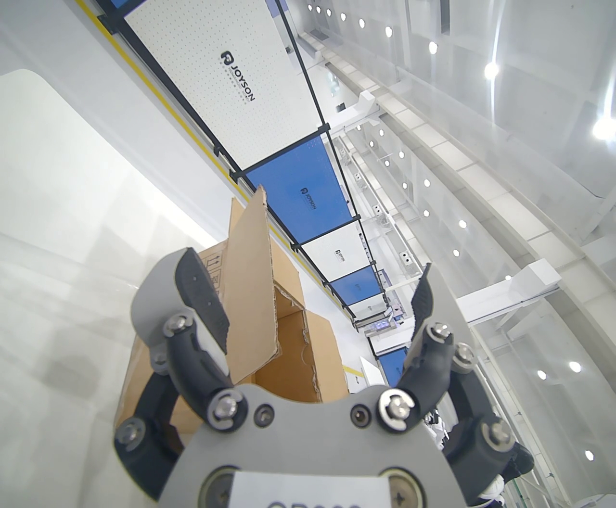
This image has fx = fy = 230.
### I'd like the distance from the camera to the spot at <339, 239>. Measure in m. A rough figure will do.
Close to 3.7 m.

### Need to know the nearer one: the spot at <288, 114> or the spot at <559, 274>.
The spot at <288, 114> is closer.

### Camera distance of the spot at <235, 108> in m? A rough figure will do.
Somewhere near 2.0 m.

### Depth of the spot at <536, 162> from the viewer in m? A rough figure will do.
I'd say 6.0 m.

